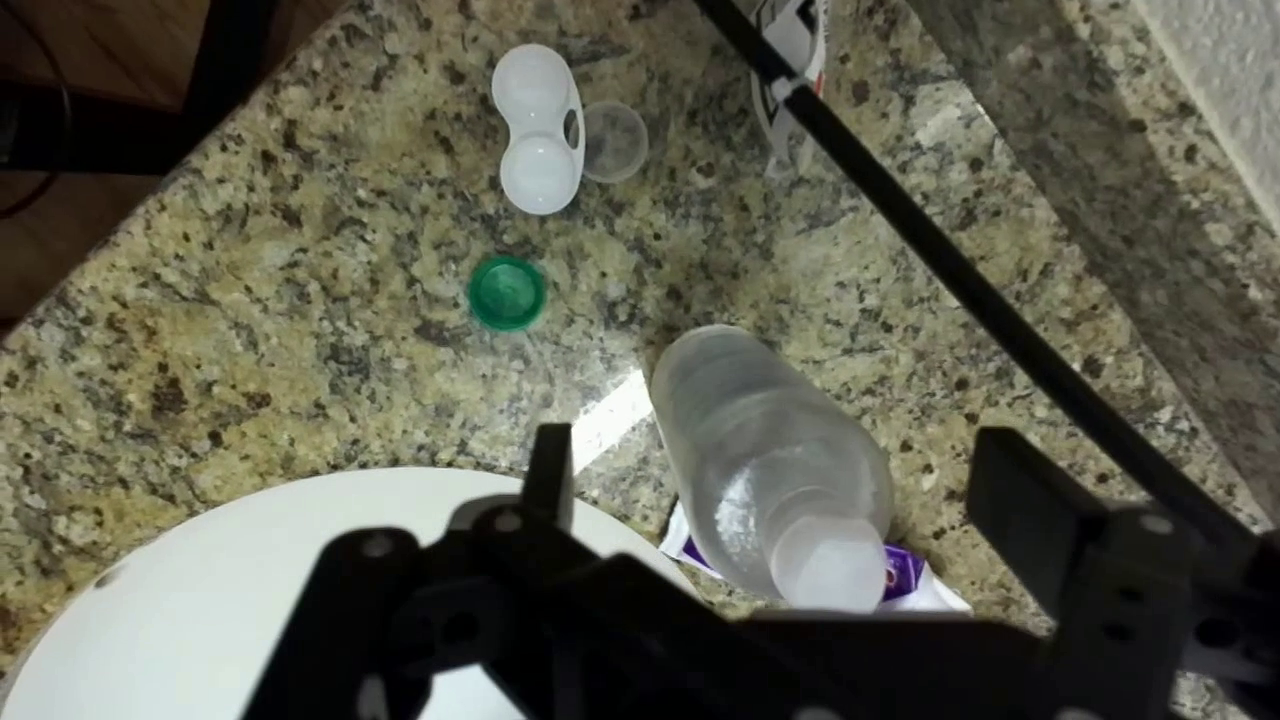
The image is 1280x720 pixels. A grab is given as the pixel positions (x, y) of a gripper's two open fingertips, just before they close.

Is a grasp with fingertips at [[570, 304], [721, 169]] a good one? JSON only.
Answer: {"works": false, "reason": "misses"}

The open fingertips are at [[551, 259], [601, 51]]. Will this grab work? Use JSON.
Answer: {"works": false, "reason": "slips"}

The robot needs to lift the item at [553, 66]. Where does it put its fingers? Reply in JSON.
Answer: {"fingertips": [[473, 89], [663, 153]]}

